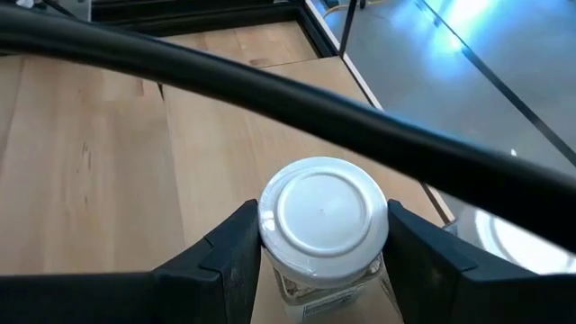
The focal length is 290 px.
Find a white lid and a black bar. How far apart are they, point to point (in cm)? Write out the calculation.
White lid: at (322, 208), depth ~ 9.4 cm
Black bar: at (346, 30), depth ~ 30.4 cm
Offset in the image plane ~ 16.2 cm
Depth offset = 30.4 - 9.4 = 21.0 cm
Total distance = sqrt(offset in the image plane**2 + depth offset**2) = sqrt(16.2**2 + 21.0**2) = 26.5 cm
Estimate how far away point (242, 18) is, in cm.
42.5
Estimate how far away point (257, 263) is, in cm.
8.9
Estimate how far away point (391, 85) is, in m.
1.69
